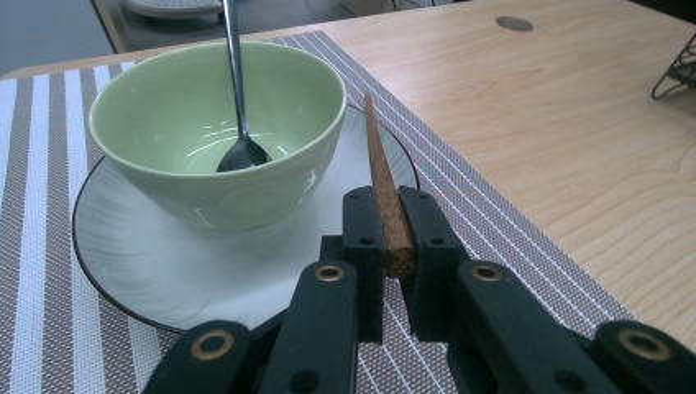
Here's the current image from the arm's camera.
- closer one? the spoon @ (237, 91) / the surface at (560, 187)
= spoon @ (237, 91)
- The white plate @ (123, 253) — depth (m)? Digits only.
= 0.177
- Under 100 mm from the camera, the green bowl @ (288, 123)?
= No.
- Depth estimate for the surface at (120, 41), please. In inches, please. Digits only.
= 47.8
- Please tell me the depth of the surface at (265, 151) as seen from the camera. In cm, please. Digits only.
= 20.8
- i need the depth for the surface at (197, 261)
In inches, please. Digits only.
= 7.3
